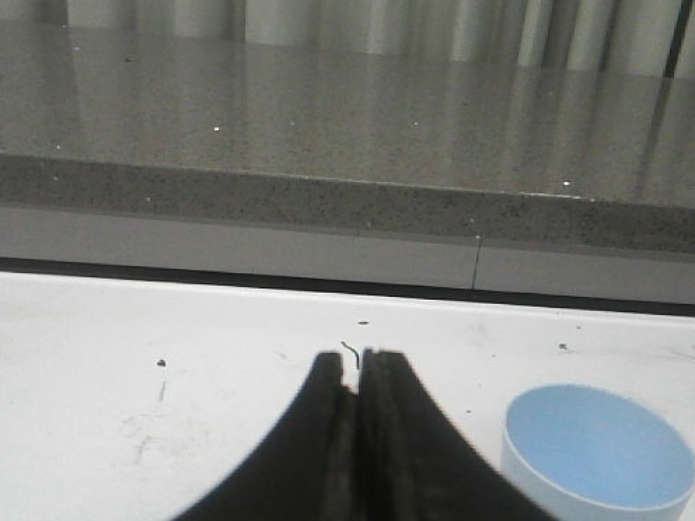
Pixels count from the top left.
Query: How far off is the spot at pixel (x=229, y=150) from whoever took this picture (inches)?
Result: 22 inches
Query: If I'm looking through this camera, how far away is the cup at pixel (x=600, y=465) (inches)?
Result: 12 inches
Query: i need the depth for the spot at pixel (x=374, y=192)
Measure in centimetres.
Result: 52 centimetres
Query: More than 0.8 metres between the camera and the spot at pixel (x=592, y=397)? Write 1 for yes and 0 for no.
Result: 0
